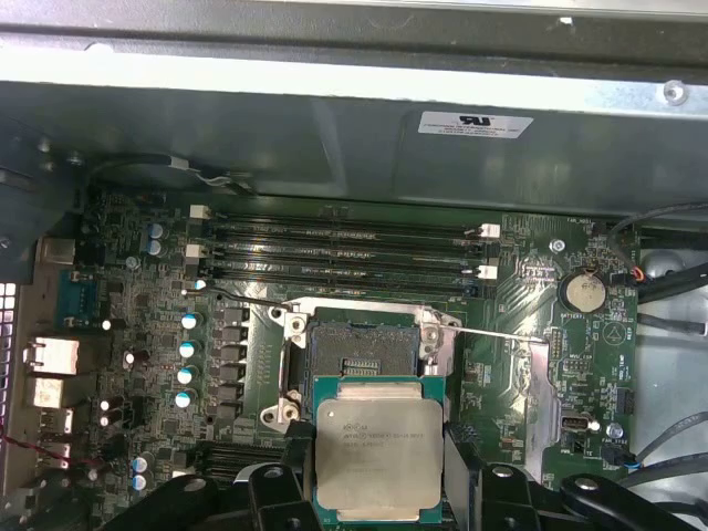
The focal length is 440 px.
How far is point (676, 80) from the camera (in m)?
0.086
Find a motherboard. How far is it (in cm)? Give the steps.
Pixel: (207, 375)
Edge pixels: (110, 356), (635, 313)
Size in the image = √((635 - 110)² + (356 - 313)²) = 527 px
Physical size ≈ 28.7 cm
Depth = focal length · physical size / size in the image = 440 · 28.7 / 527 = 24.0 cm
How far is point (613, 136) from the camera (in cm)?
12.4
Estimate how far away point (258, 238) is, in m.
0.240
